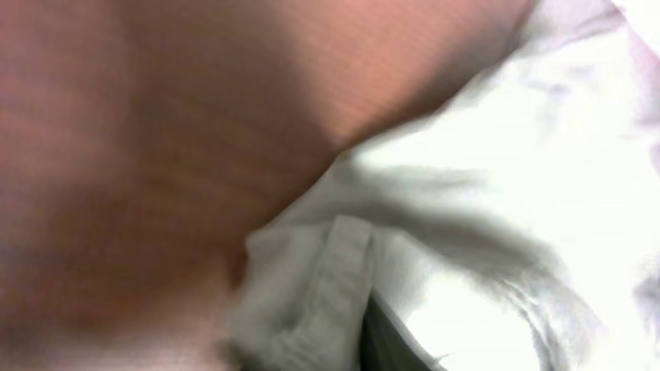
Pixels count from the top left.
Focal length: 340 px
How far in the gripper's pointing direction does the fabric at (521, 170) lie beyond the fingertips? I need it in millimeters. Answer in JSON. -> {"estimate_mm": 134}
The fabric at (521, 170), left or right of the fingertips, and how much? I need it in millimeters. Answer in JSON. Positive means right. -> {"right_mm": 126}
